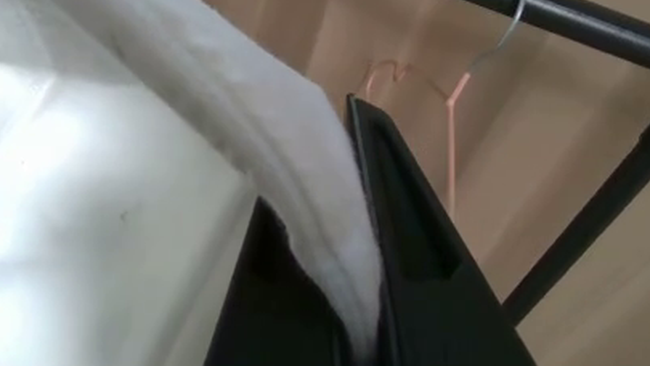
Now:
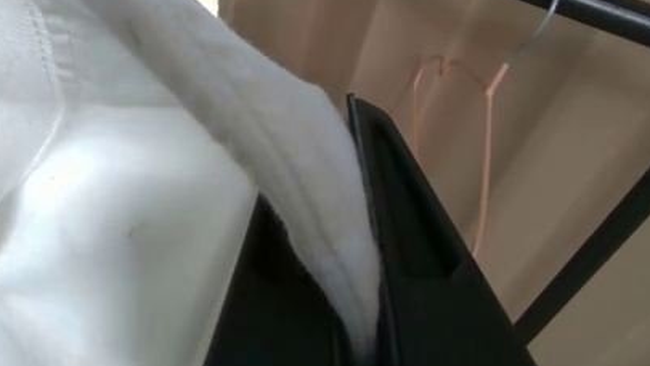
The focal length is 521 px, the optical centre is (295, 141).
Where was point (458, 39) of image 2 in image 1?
[411, 42]
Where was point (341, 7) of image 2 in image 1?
[289, 9]
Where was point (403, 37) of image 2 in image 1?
[355, 41]
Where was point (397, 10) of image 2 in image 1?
[348, 13]
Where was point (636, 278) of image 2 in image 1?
[585, 274]
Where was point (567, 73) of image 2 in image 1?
[519, 75]
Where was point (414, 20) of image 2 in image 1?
[367, 22]
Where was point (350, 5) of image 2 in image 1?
[299, 8]
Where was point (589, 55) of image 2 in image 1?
[541, 57]
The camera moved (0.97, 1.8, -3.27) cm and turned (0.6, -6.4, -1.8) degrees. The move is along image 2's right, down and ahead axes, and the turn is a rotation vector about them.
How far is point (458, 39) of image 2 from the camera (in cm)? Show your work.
Match in image 1: (411, 42)
Lens distortion: small
Corrected for the turn = (411, 42) rotated by (-0.6, 6.4, 1.8) degrees = (477, 49)
Disparity in x = 477 − 458 = 19 px
Pixels from centre = 477 − 295 = 182 px
Depth = (focal length × move right − pixels from centre × move ahead) / disparity = (521 × 0.97 − 182 × (-3.27)) / 19 = (505.37 − (-595.14)) / 19 = 1100.51 / 19 = 57.9 cm
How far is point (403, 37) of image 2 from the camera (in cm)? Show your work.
Match in image 1: (355, 41)
Lens distortion: small
Corrected for the turn = (355, 41) rotated by (-0.6, 6.4, 1.8) degrees = (418, 48)
Disparity in x = 418 − 403 = 15 px
Pixels from centre = 418 − 295 = 123 px
Depth = (focal length × move right − pixels from centre × move ahead) / disparity = (521 × 0.97 − 123 × (-3.27)) / 15 = (505.37 − (-402.21)) / 15 = 907.58 / 15 = 60.5 cm
